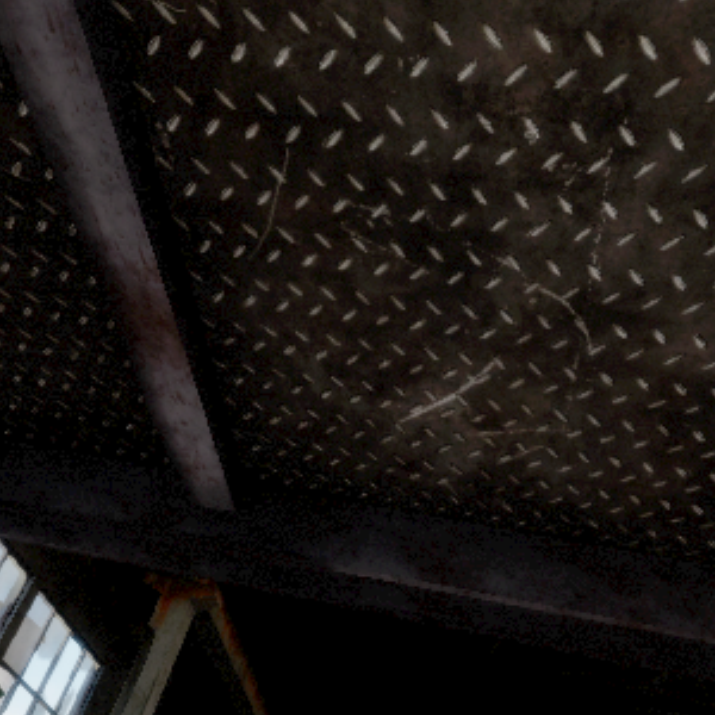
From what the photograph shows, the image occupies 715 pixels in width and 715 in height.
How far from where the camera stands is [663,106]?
992mm

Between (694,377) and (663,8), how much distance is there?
669 millimetres

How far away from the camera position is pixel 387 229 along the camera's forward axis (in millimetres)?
1258

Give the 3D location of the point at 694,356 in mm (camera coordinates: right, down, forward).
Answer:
(586, -4, 1299)

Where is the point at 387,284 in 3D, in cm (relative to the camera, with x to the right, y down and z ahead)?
(6, -13, 135)

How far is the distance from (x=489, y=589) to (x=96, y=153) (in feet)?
4.08

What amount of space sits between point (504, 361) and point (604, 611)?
0.69 meters

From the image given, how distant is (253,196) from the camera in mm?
1275

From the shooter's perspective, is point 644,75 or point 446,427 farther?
point 446,427

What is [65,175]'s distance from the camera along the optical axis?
4.02ft

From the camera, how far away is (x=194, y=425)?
1.68m

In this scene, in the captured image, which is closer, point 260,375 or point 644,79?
point 644,79

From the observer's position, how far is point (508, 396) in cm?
149

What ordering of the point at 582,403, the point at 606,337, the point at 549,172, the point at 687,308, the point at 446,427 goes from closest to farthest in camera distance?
the point at 549,172 < the point at 687,308 < the point at 606,337 < the point at 582,403 < the point at 446,427

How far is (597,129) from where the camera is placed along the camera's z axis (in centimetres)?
104

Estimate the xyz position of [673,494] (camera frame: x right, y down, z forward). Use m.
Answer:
(0.67, 0.29, 1.60)

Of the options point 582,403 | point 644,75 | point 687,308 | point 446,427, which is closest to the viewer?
point 644,75

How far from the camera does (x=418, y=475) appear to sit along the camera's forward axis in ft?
5.81

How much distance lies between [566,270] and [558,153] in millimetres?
218

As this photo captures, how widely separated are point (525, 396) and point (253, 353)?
1.83 ft

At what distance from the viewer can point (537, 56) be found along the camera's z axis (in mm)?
985

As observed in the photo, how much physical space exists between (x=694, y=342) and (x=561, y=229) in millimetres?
324

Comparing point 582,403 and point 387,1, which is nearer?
point 387,1
